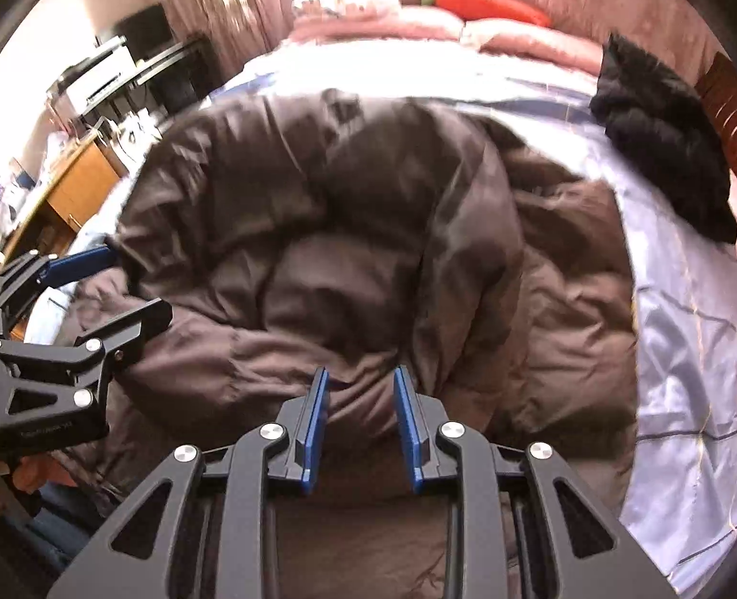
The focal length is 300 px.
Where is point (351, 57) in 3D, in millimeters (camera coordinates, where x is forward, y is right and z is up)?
(604, -44, 660)

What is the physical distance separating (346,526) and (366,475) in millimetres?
48

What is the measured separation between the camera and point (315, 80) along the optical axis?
52.5cm

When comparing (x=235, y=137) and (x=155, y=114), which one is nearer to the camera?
(x=235, y=137)

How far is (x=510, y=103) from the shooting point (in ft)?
1.349

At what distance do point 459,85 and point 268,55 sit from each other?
81.2cm

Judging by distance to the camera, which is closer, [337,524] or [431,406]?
[431,406]

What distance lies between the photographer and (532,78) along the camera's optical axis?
1.616 ft

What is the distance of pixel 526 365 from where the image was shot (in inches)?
6.83

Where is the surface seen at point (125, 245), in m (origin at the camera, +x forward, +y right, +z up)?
(0.137, -0.153, 0.034)

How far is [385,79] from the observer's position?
484 mm

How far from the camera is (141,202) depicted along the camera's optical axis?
0.470 feet

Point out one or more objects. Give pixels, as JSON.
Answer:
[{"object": "puffy brown jacket", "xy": [344, 204]}, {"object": "black garment", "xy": [664, 131]}, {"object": "light blue sheet", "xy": [679, 323]}, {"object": "wooden cabinet", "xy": [80, 184]}]

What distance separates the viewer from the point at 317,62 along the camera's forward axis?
0.613 metres

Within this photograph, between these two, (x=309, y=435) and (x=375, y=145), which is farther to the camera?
(x=375, y=145)

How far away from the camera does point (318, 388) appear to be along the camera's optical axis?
99mm

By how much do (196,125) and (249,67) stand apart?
3.080 feet

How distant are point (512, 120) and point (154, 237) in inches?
20.26
